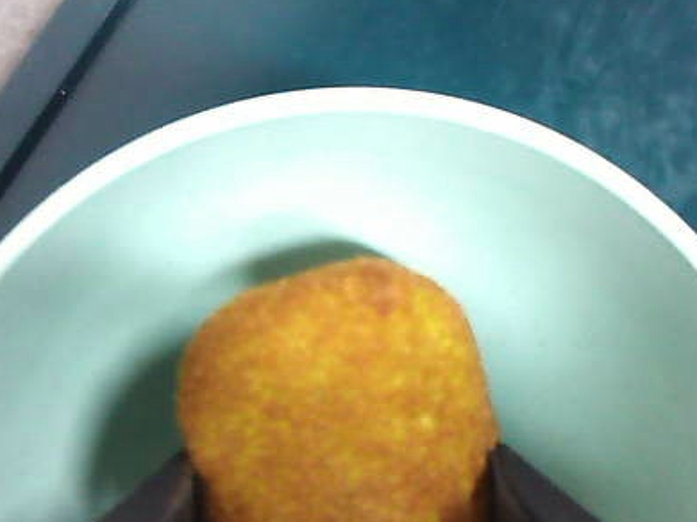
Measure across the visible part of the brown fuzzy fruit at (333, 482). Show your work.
Actual span ≈ 3.9 cm
Opposite edges: (202, 488), (486, 476)
Span in the image = sqrt((486 - 202)^2 + (488 - 476)^2) = 284 px
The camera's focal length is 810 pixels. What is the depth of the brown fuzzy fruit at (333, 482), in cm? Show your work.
Depth = focal length * actual span / span in the image = 810 * 3.9 / 284 = 11.1 cm
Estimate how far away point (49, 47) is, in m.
0.17
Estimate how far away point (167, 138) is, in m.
0.12
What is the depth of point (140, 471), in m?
0.15
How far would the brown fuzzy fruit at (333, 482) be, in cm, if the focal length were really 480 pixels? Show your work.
Depth = focal length * actual span / span in the image = 480 * 3.9 / 284 = 6.6 cm
